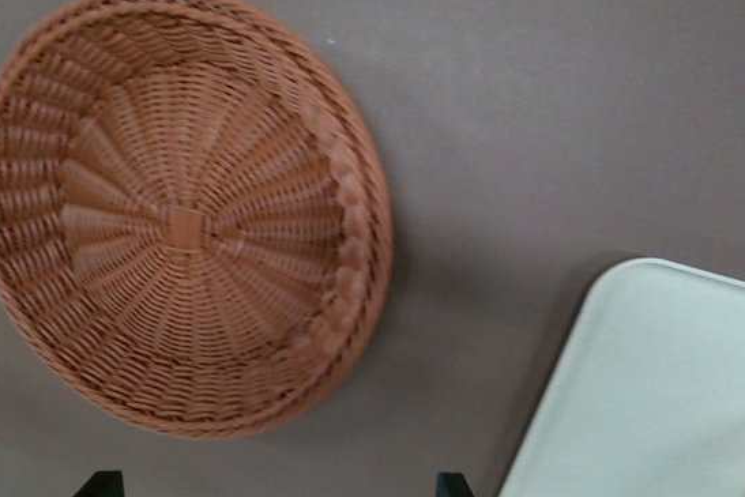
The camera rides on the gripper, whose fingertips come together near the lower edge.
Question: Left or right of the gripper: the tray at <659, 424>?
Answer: Right

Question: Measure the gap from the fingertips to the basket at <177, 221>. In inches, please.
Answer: 10.2 inches

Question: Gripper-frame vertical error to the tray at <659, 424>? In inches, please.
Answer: 2.3 inches down

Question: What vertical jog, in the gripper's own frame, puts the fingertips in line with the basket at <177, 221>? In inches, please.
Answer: 3.1 inches up

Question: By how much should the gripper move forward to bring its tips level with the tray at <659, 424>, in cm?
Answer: 19.0 centimetres

